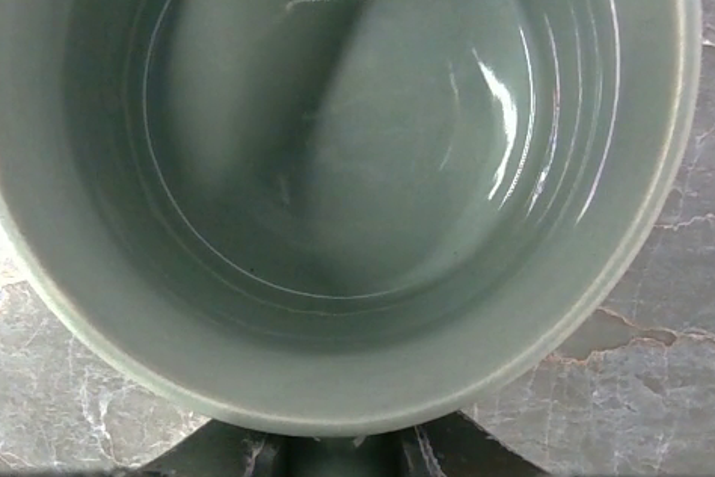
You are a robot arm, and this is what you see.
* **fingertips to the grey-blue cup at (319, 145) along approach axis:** 1.5 in
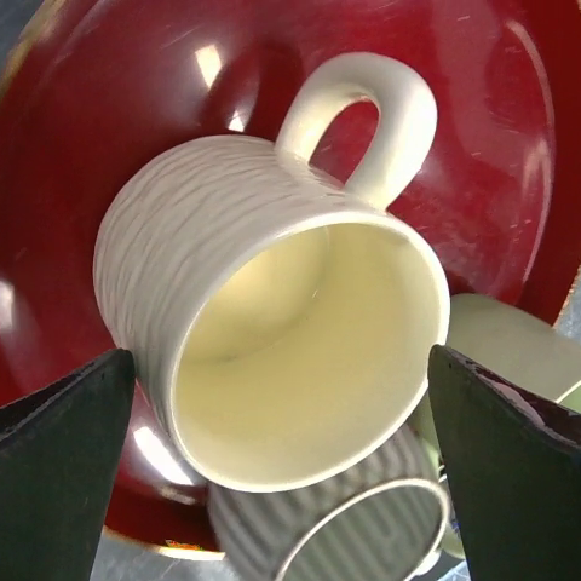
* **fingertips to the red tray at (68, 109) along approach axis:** 2.9 in
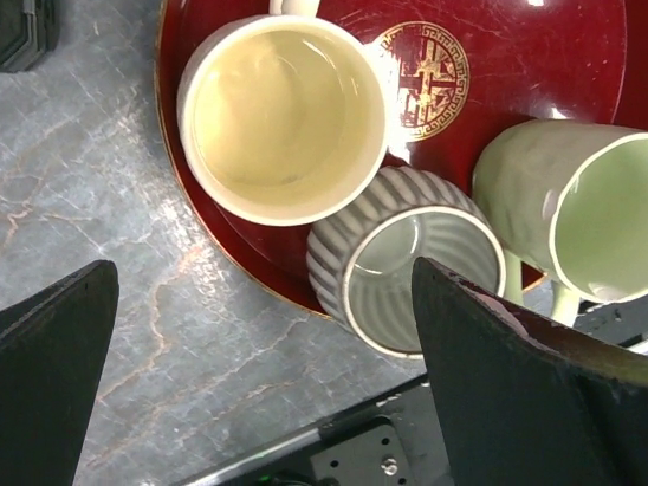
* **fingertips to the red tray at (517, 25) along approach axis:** 7.7 in
